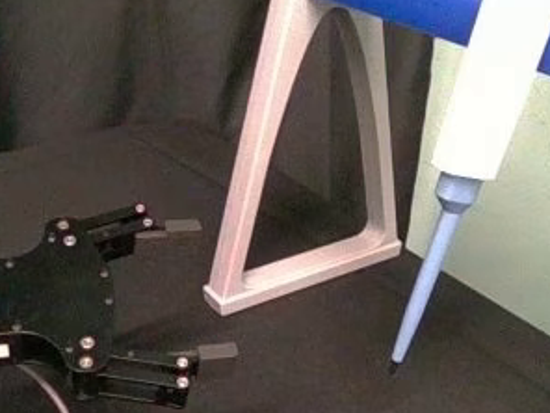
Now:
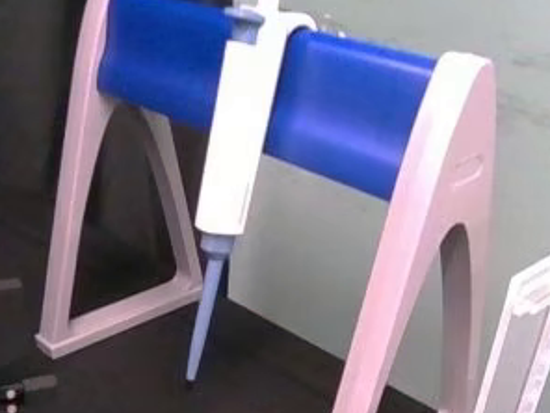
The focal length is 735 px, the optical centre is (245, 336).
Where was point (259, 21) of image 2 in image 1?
out of view
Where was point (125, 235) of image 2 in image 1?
[298, 180]
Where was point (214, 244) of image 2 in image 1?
[454, 191]
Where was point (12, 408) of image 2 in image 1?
[183, 380]
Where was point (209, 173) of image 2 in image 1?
[460, 95]
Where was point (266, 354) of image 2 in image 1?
[473, 332]
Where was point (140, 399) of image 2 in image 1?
[321, 373]
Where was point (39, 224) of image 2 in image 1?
[211, 161]
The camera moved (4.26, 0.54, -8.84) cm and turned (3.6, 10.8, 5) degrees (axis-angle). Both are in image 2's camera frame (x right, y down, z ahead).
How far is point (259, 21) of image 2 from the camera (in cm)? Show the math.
Match in image 1: out of view, so can't triangulate
Depth ≈ 37.0 cm
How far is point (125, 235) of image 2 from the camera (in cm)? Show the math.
Match in image 1: (298, 180)
Lens distortion: small
With the camera's turn undone = (298, 180) rotated by (-3.6, -10.8, -5) degrees = (148, 229)
Disparity in x = 148 - 125 = 23 px
Pixels from centre = 148 - 245 = -97 px
Depth = (focal length · move right - pixels from centre · move ahead) / disparity = (735 · 4.26 - (-97) · (-8.84)) / 23 = (3131.1 - 857.48) / 23 = 2273.62 / 23 = 98.9 cm
